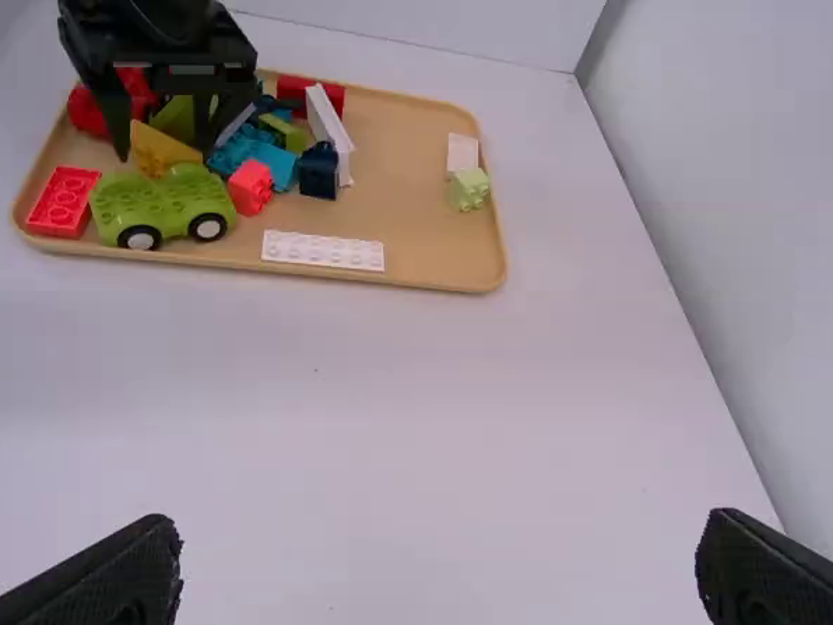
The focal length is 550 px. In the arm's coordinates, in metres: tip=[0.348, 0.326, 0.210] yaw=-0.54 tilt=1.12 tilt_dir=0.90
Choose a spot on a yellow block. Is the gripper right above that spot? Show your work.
Yellow block: at (155, 150)
Going straight down, the gripper lands: below the image
Offset right in the image: about -0.178 m
Offset up in the image: about 0.351 m
Image right, in the arm's axes = (cos(yaw), sin(yaw)) = (cos(-0.54), sin(-0.54)) = (0.858, -0.514)
Image up, in the arm's axes = (-sin(yaw), cos(yaw)) = (0.514, 0.858)
Move = offset right * image right + offset up * image up = -0.178 * (0.858, -0.514) + 0.351 * (0.514, 0.858) = (0.028, 0.393) m
Target = tip + move = (0.348, 0.326) + (0.028, 0.393) = (0.376, 0.719) m
Length of the move = sqrt(0.028^2 + 0.393^2) = 0.394 m
Lined up (within 0.02 m)? 0.394 >= 0.02, so no
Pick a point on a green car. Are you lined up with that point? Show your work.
Green car: at (140, 210)
Going straight down, the gripper lands: below the image
Offset right in the image: about -0.169 m
Offset up in the image: about 0.287 m
Image right, in the arm's axes = (cos(yaw), sin(yaw)) = (cos(-0.54), sin(-0.54)) = (0.858, -0.514)
Image up, in the arm's axes = (-sin(yaw), cos(yaw)) = (0.514, 0.858)
Move = offset right * image right + offset up * image up = -0.169 * (0.858, -0.514) + 0.287 * (0.514, 0.858) = (0.003, 0.333) m
Target = tip + move = (0.348, 0.326) + (0.003, 0.333) = (0.351, 0.659) m
Length of the move = sqrt(0.003^2 + 0.333^2) = 0.333 m
Lined up (within 0.02 m)? 0.333 >= 0.02, so no
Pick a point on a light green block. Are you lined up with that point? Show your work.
Light green block: at (470, 185)
Going straight down, the gripper lands: below the image
Offset right in the image: about 0.081 m
Offset up in the image: about 0.388 m
Image right, in the arm's axes = (cos(yaw), sin(yaw)) = (cos(-0.54), sin(-0.54)) = (0.858, -0.514)
Image up, in the arm's axes = (-sin(yaw), cos(yaw)) = (0.514, 0.858)
Move = offset right * image right + offset up * image up = 0.081 * (0.858, -0.514) + 0.388 * (0.514, 0.858) = (0.269, 0.291) m
Target = tip + move = (0.348, 0.326) + (0.269, 0.291) = (0.617, 0.617) m
Length of the move = sqrt(0.269^2 + 0.291^2) = 0.396 m
Lined up (within 0.02 m)? 0.396 >= 0.02, so no
